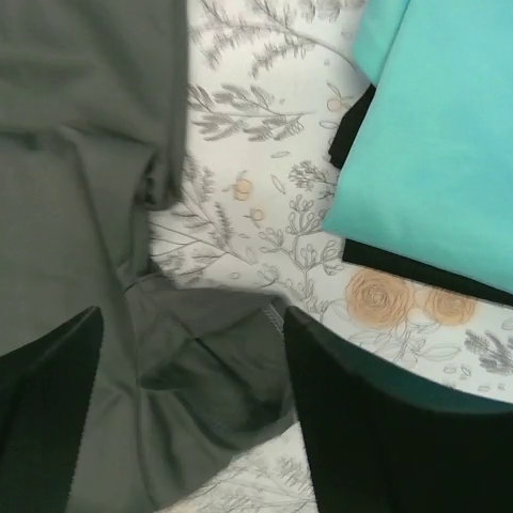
How much reach is still needed along the approach axis to get level with the cloth at (20, 125)? Answer in cm. Number only. Answer: 18.5
sideways move needed to align with the cloth at (20, 125)? Answer in cm. Number only. Positive means right. Answer: -12.5
From the wrist camera, does the teal t-shirt at (436, 191) show up left or right of the gripper? Answer: right
